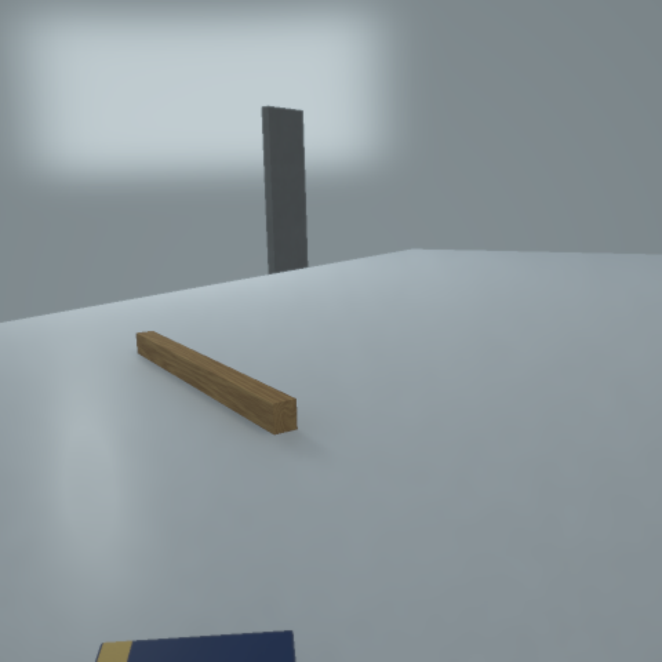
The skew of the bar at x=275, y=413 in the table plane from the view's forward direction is 33 degrees.
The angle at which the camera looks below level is 12 degrees.
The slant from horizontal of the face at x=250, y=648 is 0 degrees.
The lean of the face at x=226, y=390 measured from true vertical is 0 degrees.
